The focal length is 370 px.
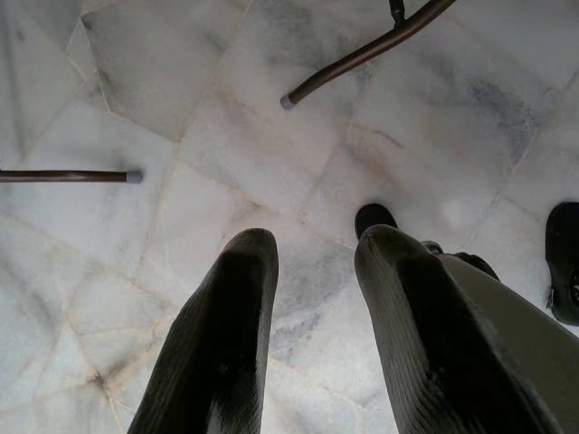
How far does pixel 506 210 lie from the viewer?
613 millimetres

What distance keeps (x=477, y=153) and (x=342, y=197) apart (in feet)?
0.784

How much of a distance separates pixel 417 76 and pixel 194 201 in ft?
1.512

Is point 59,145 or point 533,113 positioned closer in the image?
point 533,113

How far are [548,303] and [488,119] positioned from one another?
32.1 cm

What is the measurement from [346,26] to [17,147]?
2.400ft

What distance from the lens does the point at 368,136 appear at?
2.114ft

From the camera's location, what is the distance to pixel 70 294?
2.522ft

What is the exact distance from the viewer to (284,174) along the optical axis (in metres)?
0.671

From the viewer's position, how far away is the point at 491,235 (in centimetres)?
61.7

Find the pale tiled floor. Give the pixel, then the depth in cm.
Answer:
(182, 90), 70.1 cm

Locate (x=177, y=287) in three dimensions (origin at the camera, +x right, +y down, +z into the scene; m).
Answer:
(-0.223, 0.137, 0.717)

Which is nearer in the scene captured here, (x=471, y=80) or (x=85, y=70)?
(x=471, y=80)

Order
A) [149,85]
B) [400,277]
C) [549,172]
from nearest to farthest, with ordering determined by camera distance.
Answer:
[400,277], [549,172], [149,85]

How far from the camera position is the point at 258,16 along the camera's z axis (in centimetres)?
66.9

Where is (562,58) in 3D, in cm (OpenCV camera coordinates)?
(44.3, -26.1, 59.7)

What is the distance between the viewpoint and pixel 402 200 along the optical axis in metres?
0.638

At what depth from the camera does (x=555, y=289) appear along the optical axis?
0.598 m
